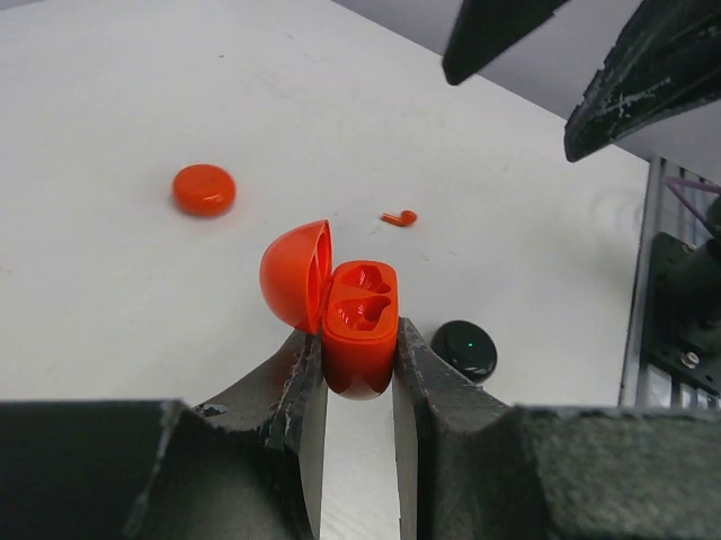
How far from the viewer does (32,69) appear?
1.346ft

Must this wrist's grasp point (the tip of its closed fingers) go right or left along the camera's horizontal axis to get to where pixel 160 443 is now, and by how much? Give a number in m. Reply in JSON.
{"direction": "left", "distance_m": 0.017}

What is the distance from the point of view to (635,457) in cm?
3.1

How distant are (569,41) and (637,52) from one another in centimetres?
58.9

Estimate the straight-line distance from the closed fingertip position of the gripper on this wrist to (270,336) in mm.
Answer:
164

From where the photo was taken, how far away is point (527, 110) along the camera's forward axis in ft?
2.03

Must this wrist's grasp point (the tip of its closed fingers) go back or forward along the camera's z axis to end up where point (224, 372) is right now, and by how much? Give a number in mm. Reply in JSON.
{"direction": "forward", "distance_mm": 127}

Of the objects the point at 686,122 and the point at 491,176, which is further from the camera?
the point at 686,122

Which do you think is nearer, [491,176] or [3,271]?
[3,271]

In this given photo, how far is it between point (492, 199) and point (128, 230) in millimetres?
344

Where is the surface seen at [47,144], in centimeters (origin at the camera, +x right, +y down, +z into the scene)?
(-25.7, -10.7, 35.8)

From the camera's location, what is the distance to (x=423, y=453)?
66 mm

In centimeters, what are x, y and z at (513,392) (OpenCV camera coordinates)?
(11.1, 8.6, 32.2)

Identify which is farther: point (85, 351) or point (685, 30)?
point (85, 351)

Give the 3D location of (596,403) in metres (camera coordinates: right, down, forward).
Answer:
(0.180, 0.099, 0.335)

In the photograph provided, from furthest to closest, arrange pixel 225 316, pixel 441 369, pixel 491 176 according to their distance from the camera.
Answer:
pixel 491 176
pixel 225 316
pixel 441 369

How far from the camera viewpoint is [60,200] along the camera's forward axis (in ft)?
1.07

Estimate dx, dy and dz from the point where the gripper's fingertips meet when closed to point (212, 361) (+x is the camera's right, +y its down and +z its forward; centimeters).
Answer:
(-9.4, 3.7, 12.9)

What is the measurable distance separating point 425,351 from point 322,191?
0.32m

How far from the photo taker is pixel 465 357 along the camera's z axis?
0.999 feet

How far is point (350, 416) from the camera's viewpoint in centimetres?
27.9

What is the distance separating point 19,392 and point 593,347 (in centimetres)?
40.5

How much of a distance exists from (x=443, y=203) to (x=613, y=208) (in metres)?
0.23

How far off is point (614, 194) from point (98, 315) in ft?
1.83

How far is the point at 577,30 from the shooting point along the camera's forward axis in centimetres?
59.6

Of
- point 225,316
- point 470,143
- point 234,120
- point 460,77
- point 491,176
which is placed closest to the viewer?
point 460,77

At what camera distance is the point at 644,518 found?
29 mm
